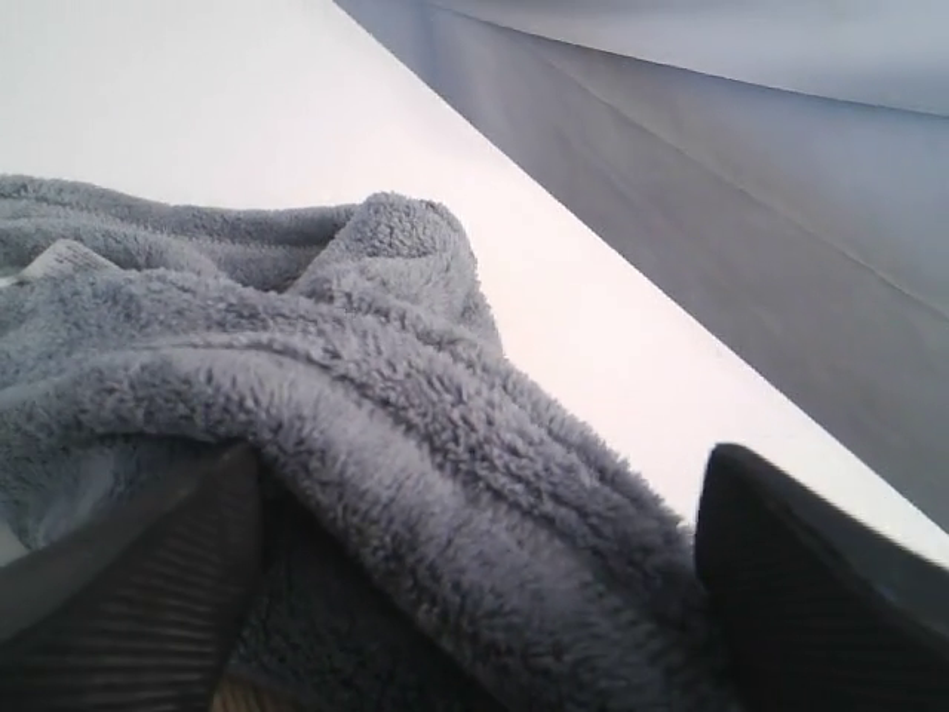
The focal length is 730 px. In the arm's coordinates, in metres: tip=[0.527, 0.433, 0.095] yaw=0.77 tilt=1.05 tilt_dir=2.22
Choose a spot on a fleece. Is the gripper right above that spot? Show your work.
Fleece: pixel (372, 401)
Spot straight below the gripper: (384, 695)
Offset right in the image ~ -0.019 m
Offset up in the image ~ 0.024 m
Image right, in the arm's axes = (cos(yaw), sin(yaw)) = (cos(0.77), sin(0.77)) = (0.718, 0.696)
Image up, in the arm's axes = (-sin(yaw), cos(yaw)) = (-0.696, 0.718)
Move = offset right * image right + offset up * image up = -0.019 * (0.718, 0.696) + 0.024 * (-0.696, 0.718) = (-0.030, 0.004) m
Goal = tip + move = (0.527, 0.433) + (-0.030, 0.004) = (0.497, 0.437) m
Distance to move = sqrt((-0.030)**2 + 0.004**2) = 0.030 m
Lined up (within 0.02 m)? 0.030 >= 0.02, so no
